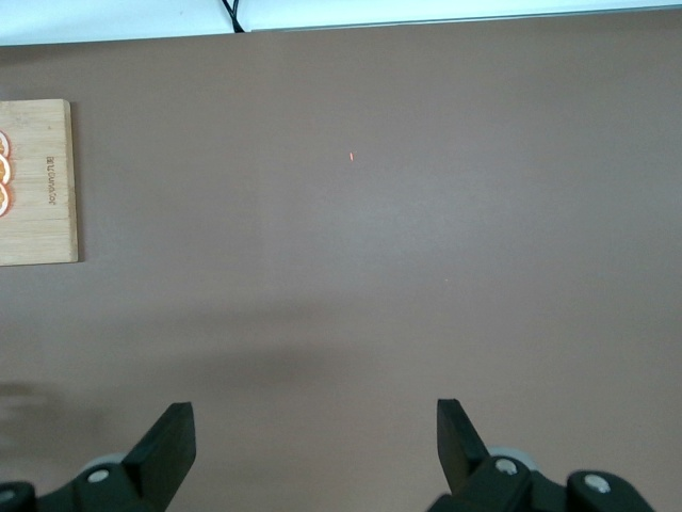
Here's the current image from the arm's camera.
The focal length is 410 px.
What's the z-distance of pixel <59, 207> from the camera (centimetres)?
I'd estimate 59.5 cm.
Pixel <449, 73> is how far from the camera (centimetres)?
About 60.6 cm.
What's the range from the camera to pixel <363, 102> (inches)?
Roughly 23.9 in.
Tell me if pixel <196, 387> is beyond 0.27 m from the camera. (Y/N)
Y
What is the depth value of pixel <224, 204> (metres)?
0.608 m from the camera.
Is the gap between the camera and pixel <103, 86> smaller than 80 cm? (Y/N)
Y
